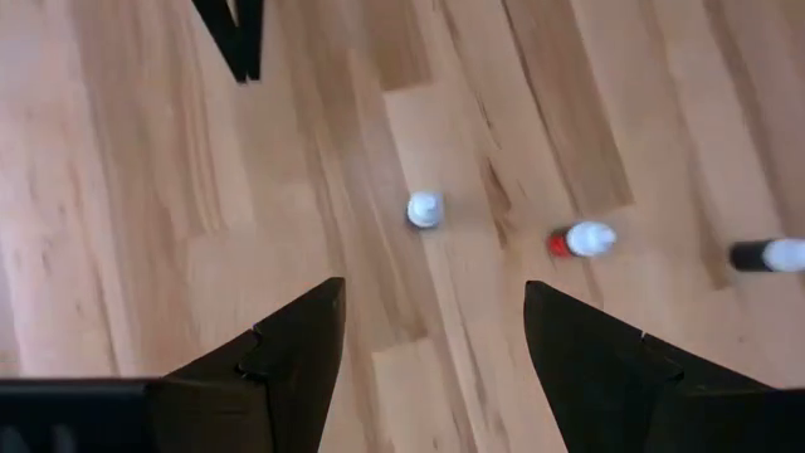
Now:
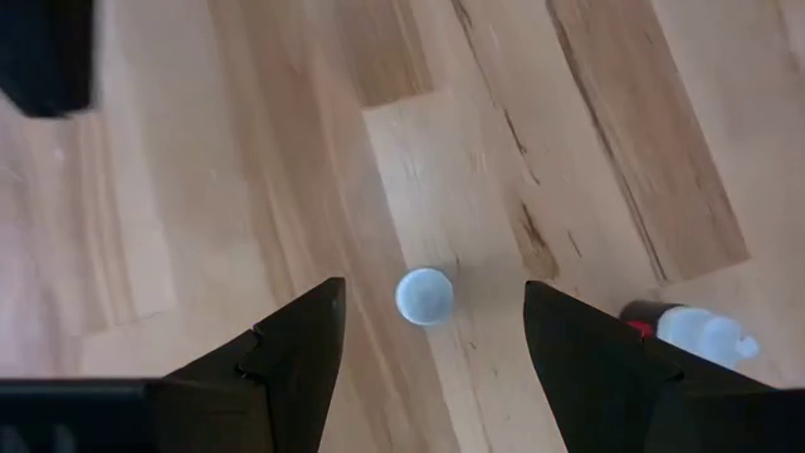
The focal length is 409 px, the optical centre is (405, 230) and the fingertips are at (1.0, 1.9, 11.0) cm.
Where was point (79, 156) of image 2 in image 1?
[184, 111]
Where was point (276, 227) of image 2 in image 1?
[323, 171]
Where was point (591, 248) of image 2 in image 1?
[533, 192]
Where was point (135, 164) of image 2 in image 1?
[223, 120]
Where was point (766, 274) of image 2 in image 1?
[647, 216]
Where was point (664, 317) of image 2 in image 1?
[572, 230]
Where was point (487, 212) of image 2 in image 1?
[465, 164]
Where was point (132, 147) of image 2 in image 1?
[222, 108]
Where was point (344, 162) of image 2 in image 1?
[369, 130]
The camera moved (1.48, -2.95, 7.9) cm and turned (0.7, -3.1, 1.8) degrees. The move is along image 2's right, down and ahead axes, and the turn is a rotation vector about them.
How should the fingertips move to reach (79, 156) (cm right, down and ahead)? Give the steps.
In image 1: (184, 111)
Lens distortion: small
Without the rotation = (184, 111) rotated by (-0.7, 3.1, -1.8) degrees = (209, 126)
Disparity in x = 209 - 79 = 130 px
Pixels from centre = 209 - 405 = -196 px
Depth = (focal length * move right - pixels from centre * move ahead) / disparity = (409 * 1.48 - (-196) * 7.9) / 130 = (605.32 - (-1548.4)) / 130 = 2153.72 / 130 = 16.6 cm
Right of the camera ≈ -13.4 cm
Down from the camera ≈ -3.0 cm
From the fingertips = (right, down, depth) - fingertips = (-13.4, -3.0, 16.6) - (1.0, 1.9, 11.0) = (-14.4, -4.9, 5.6) cm
Would closing now pinch that exact spot? no
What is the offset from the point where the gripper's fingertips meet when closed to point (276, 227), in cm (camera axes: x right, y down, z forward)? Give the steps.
In image 1: (323, 171)
Lens distortion: small
Without the rotation = (323, 171) rotated by (-0.7, 3.1, -1.8) degrees = (344, 179)
Disparity in x = 344 - 276 = 68 px
Pixels from centre = 344 - 405 = -61 px
Depth = (focal length * move right - pixels from centre * move ahead) / disparity = (409 * 1.48 - (-61) * 7.9) / 68 = (605.32 - (-481.9)) / 68 = 1087.22 / 68 = 16.0 cm
Right of the camera = (x - centre x) * depth / focal length = (276 - 405) * 16.0 / 409 = -5.0 cm
Down from the camera = (y - centre y) * depth / focal length = (227 - 230) * 16.0 / 409 = -0.1 cm
From the fingertips = (right, down, depth) - fingertips = (-5.0, -0.1, 16.0) - (1.0, 1.9, 11.0) = (-6.0, -2.0, 5.0) cm
Would closing now pinch that exact spot? no
